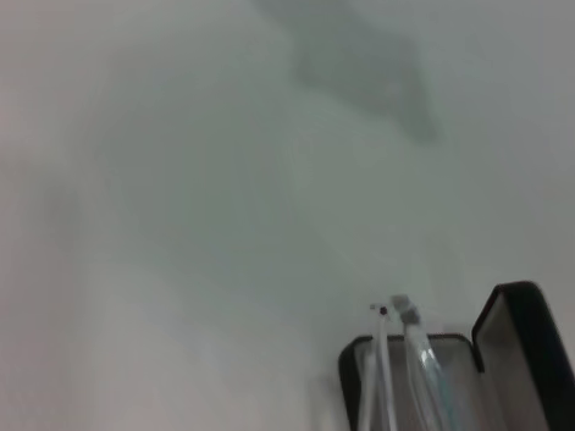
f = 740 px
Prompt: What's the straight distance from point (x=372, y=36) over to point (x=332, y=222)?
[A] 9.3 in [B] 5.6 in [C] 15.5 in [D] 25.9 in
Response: [B]

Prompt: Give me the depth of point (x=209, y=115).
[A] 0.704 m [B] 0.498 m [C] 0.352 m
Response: [C]

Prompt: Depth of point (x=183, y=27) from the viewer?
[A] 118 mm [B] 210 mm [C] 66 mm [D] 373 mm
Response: [D]

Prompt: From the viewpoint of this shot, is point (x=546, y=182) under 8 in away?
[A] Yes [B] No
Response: [B]

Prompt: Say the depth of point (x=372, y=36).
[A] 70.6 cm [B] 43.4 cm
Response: [B]

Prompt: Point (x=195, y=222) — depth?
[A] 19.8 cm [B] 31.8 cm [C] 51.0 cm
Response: [B]

